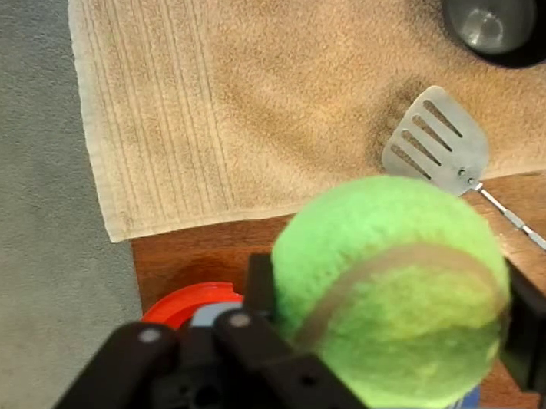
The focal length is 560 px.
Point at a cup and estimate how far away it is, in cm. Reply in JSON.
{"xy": [512, 4], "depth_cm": 41.0}
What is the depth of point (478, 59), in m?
0.421
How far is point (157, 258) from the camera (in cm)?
47.0
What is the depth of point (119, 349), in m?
0.110
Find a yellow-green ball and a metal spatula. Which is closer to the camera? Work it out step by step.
Yellow-green ball: pixel (390, 294), depth ≈ 13.5 cm
Metal spatula: pixel (440, 140), depth ≈ 42.1 cm
Compare the depths: 13.5 < 42.1
Closer: yellow-green ball
